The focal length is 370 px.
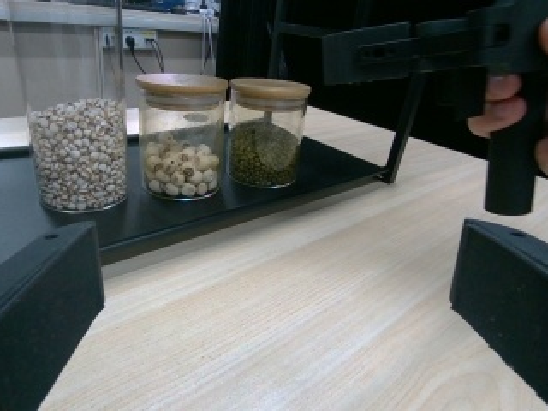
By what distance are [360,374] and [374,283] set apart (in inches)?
3.05

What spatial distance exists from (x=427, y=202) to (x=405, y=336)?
0.689 feet

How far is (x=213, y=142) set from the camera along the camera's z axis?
299mm

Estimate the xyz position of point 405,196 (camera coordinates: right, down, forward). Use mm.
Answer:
(133, -10, 391)

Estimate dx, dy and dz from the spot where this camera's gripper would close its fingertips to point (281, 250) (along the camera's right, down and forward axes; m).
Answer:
(0.004, 0.024, 0.149)

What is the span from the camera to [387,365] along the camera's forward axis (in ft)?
0.602

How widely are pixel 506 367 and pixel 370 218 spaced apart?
0.158m

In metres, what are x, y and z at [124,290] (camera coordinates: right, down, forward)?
(-0.084, 0.047, 0.202)

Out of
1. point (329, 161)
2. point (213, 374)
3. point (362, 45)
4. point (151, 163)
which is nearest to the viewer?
point (213, 374)

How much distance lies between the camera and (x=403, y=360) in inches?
7.41

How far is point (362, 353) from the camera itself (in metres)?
0.188

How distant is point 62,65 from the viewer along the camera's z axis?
0.217 meters

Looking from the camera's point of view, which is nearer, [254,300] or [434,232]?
[254,300]

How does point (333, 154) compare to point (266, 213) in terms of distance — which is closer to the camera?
point (266, 213)

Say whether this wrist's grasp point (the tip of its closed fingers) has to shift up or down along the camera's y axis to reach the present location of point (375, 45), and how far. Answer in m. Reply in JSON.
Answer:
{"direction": "up", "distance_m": 0.094}

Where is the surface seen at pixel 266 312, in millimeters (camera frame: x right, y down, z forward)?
(-5, 59, 205)

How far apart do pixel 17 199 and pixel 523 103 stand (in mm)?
345

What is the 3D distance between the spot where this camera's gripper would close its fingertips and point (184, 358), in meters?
0.093

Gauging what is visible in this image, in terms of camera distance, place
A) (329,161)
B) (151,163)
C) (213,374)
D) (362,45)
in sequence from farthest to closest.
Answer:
1. (329,161)
2. (151,163)
3. (362,45)
4. (213,374)

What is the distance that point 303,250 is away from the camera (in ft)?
0.878

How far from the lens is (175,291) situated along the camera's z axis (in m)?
0.207

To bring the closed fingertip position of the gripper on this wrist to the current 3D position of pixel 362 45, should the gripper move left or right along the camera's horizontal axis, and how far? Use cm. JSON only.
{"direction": "right", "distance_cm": 4.7}

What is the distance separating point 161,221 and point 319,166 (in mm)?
204

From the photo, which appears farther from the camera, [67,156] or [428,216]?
[428,216]

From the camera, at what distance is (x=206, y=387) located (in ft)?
0.512

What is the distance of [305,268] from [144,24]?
5.765 ft

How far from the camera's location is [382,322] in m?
0.212
